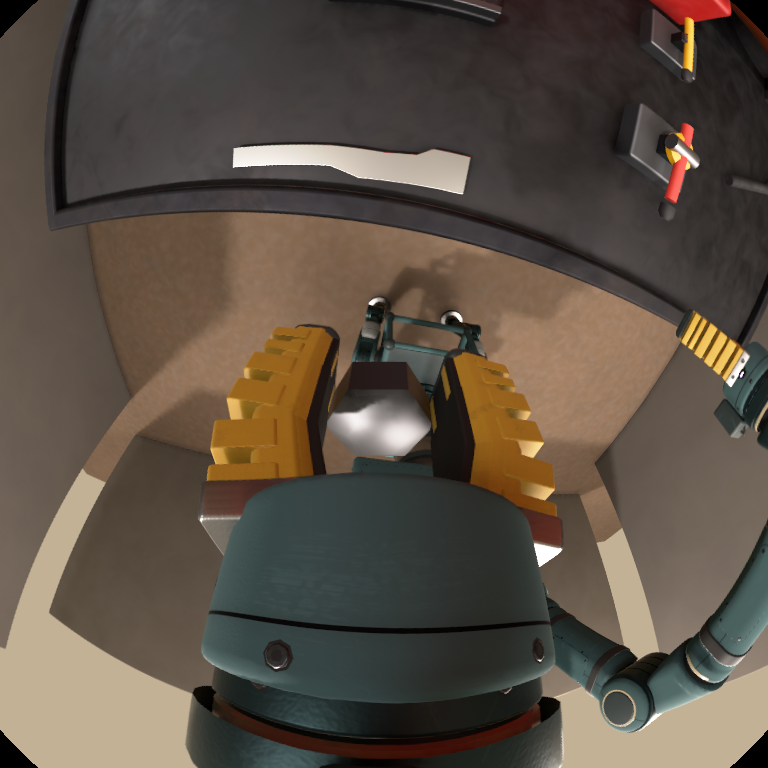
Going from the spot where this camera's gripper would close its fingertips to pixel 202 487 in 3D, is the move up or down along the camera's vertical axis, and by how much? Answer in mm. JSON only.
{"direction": "down", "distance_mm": 20}

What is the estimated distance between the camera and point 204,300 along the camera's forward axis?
1273 millimetres

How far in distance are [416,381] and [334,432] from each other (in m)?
0.040

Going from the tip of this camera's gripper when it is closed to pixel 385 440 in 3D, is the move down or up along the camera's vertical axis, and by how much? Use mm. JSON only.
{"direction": "down", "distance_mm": 21}

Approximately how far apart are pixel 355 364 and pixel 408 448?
0.042 meters

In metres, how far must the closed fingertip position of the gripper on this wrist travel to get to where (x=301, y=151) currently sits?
0.378

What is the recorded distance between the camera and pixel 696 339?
186 mm

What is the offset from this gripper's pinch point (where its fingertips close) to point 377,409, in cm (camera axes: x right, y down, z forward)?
(-0.3, 0.8, -0.5)

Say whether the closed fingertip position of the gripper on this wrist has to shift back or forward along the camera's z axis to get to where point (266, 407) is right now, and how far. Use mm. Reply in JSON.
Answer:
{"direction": "back", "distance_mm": 43}

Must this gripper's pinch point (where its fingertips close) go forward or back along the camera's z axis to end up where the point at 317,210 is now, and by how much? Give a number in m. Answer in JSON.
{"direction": "forward", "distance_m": 0.237}

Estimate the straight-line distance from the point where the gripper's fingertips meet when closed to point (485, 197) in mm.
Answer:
381

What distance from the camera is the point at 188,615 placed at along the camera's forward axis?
112.0cm

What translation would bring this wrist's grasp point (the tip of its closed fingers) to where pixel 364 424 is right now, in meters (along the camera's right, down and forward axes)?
(-0.008, 0.014, -0.003)

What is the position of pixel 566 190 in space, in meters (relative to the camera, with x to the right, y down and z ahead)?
(0.266, -0.282, 0.339)

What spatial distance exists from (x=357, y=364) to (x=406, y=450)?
0.042 metres

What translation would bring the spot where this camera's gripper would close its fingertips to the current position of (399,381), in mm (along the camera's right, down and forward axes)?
(5, -2, -2)

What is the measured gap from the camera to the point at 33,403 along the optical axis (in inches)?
31.61

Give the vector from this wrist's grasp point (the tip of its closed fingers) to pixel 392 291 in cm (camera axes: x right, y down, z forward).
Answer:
(3.4, -38.6, 113.8)

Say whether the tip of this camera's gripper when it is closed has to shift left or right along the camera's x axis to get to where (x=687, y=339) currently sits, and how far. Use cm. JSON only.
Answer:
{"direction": "right", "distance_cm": 28.9}

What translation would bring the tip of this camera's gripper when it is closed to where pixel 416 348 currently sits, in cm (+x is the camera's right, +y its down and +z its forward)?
(8.9, -9.9, 73.4)
